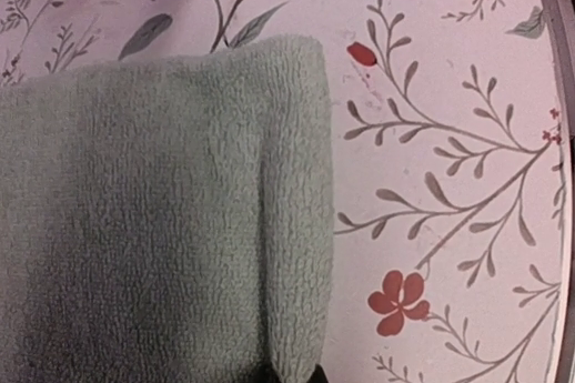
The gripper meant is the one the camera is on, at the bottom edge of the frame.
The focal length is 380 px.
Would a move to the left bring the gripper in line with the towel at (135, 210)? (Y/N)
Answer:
Y
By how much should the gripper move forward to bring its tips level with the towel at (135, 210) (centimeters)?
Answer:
About 2.7 cm
